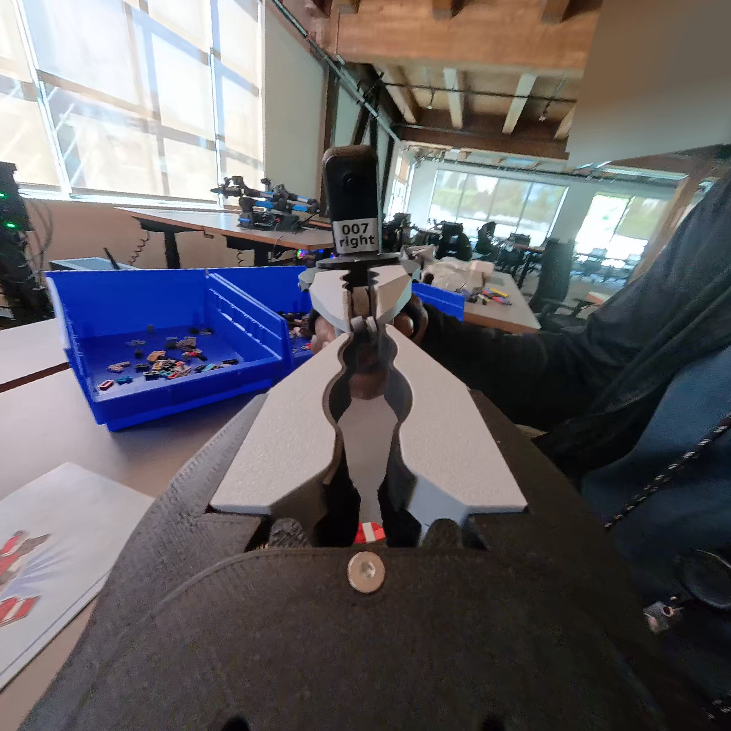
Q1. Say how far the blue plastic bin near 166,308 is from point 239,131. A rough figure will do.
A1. 4.1 metres

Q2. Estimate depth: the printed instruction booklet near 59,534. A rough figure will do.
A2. 0.2 metres

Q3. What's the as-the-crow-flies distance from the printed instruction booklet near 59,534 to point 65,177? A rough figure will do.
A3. 3.1 metres

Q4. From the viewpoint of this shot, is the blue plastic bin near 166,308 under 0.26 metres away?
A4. no

